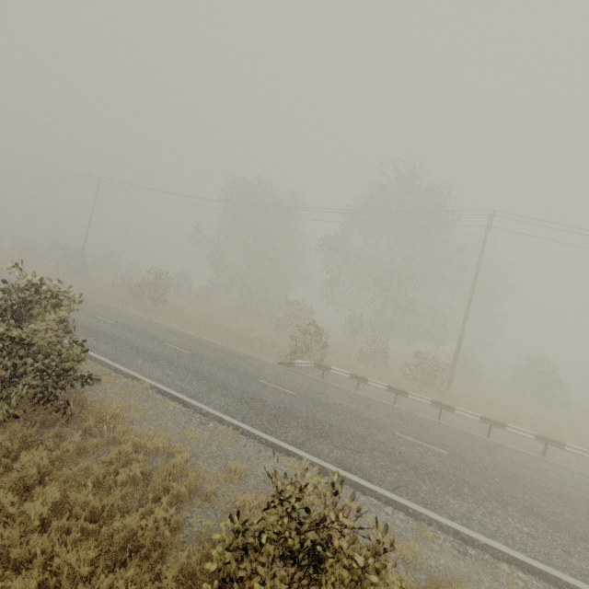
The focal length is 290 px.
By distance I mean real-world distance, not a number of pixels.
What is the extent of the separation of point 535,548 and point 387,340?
19.4 m

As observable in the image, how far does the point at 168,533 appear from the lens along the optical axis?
4855mm

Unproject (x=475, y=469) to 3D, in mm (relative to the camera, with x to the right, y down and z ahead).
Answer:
(5742, 5567, 9352)

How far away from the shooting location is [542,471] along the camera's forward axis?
10.4 metres

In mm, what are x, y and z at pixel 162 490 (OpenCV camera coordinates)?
(-2664, 3964, 5941)

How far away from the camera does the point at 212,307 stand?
32844 millimetres

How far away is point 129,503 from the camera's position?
5.70m

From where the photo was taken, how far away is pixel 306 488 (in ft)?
12.9

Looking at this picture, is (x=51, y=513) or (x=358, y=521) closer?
(x=51, y=513)

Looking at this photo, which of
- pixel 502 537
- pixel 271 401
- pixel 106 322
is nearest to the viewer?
pixel 502 537

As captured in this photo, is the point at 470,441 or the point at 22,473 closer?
the point at 22,473

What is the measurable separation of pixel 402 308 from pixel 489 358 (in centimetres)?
3243

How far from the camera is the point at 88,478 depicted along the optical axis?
20.0ft

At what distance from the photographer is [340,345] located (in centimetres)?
2791

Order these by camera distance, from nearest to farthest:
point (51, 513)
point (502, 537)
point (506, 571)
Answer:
point (51, 513), point (506, 571), point (502, 537)

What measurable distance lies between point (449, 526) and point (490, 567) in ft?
2.94

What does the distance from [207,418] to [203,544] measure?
14.6 feet

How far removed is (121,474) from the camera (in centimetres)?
611

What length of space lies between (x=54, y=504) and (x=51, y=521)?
0.78 ft

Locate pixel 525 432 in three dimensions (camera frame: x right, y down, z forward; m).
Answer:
(9.75, 5.82, 12.45)

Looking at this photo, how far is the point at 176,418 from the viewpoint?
8938 millimetres

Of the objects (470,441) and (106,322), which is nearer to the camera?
(470,441)
